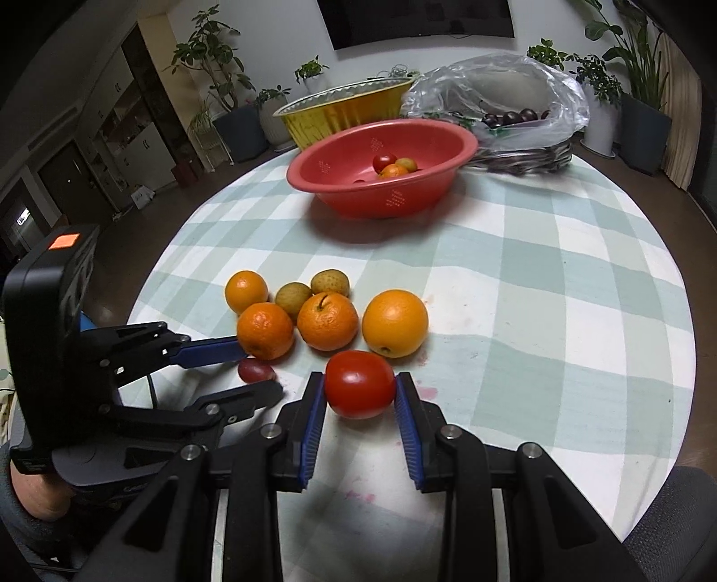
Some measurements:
What's the distance between the tomato @ <360, 384> and pixel <215, 367>?
[A] 0.141 m [B] 0.067 m
A
What distance separates pixel <407, 335> from the camera?
[A] 0.141 m [B] 0.065 m
A
how far away is the tomato @ <360, 384> from the camera in this shot
[A] 0.212 m [B] 0.107 m
B
